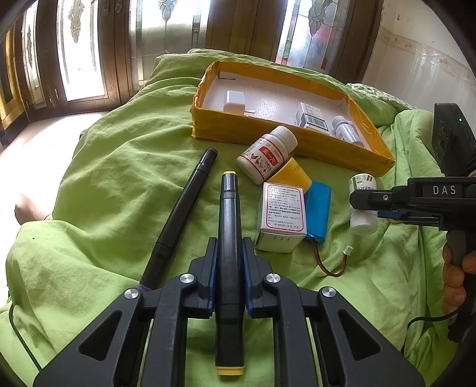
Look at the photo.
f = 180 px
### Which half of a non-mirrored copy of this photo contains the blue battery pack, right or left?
right

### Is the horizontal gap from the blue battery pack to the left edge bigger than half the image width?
yes

